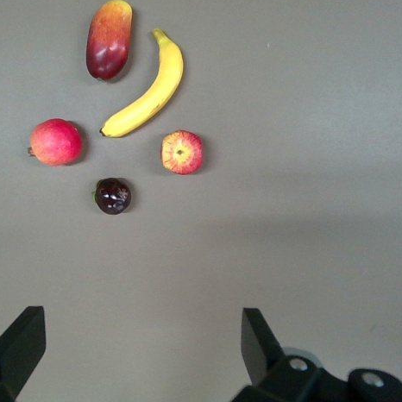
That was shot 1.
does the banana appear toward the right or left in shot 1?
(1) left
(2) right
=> (1) left
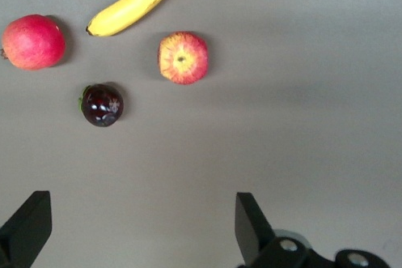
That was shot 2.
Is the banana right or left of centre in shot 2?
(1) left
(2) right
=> (1) left
